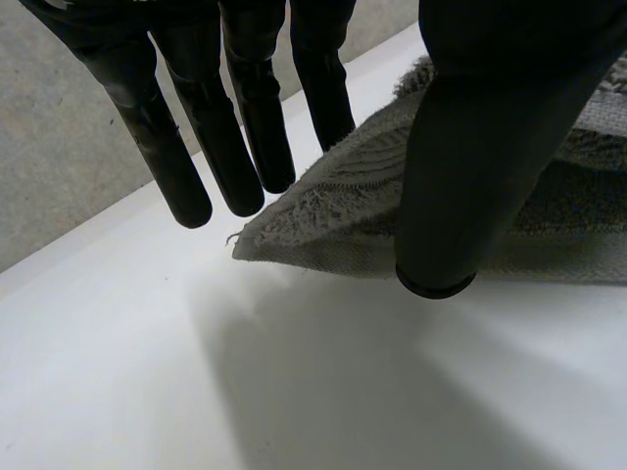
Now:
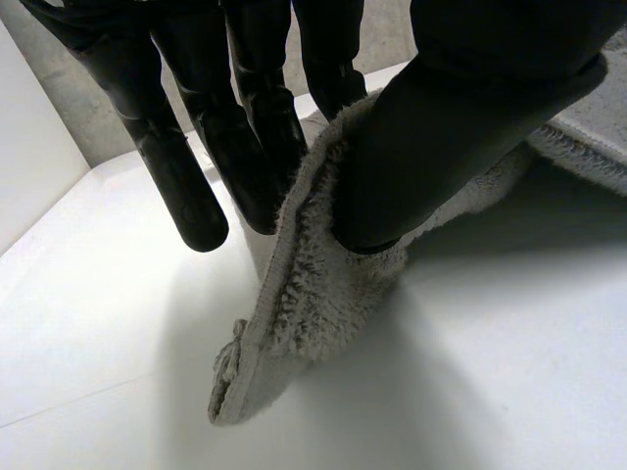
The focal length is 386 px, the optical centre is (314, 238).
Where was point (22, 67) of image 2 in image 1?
out of view
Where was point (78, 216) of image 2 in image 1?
out of view
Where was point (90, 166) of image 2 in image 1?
out of view
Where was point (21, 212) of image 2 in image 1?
out of view
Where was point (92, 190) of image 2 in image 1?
out of view
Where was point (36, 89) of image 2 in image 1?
out of view
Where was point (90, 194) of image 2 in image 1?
out of view
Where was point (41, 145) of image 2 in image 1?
out of view
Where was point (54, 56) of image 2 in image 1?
out of view
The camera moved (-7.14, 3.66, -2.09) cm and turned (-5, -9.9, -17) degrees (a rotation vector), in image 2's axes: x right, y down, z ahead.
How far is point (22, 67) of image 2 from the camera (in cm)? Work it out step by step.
In image 1: out of view, so can't triangulate
Estimated depth ~ 52.4 cm
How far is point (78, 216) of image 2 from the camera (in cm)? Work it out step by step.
In image 1: out of view, so can't triangulate
Estimated depth ~ 41.0 cm
